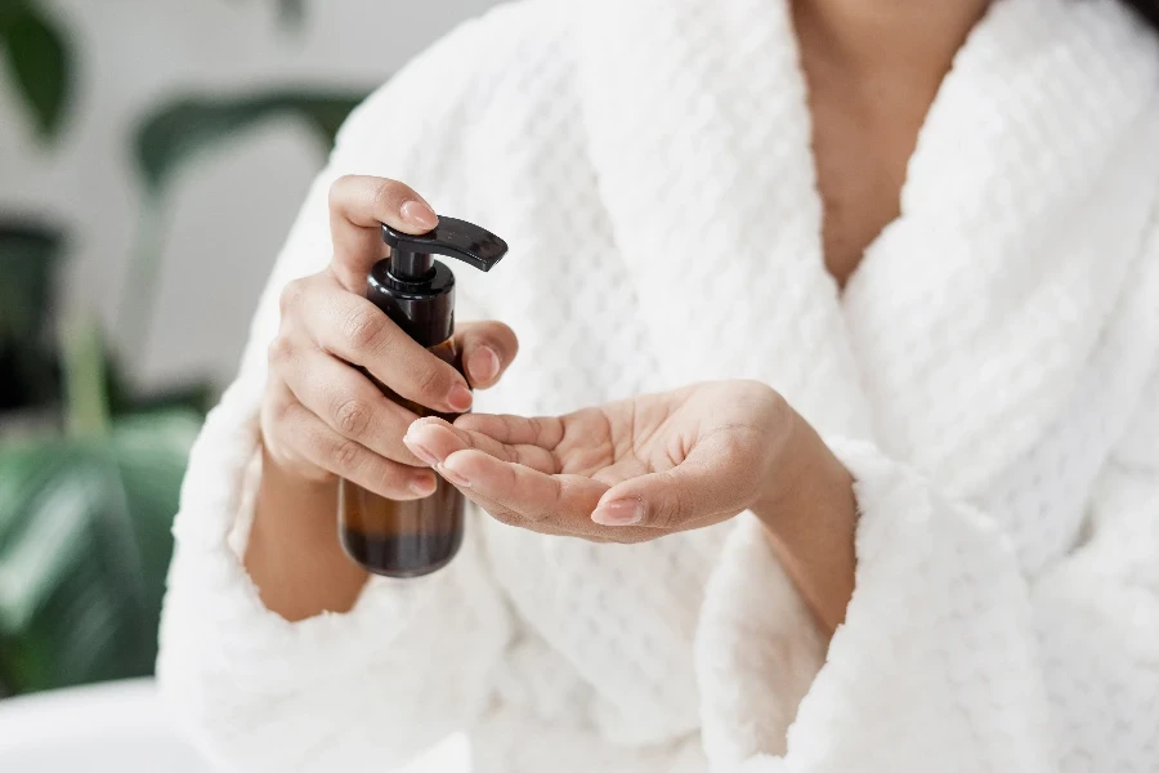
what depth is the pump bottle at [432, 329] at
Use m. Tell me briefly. Looks like 0.709m.
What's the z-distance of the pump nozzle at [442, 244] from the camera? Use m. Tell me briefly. About 0.674m from the camera.
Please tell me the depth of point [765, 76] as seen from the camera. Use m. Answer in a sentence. The camera is 0.922m from point [765, 76].
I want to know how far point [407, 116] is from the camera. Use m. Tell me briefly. 0.909m, roughly.
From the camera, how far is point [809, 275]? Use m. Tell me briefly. About 0.887m.
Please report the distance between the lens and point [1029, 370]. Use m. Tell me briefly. 0.902m or so.
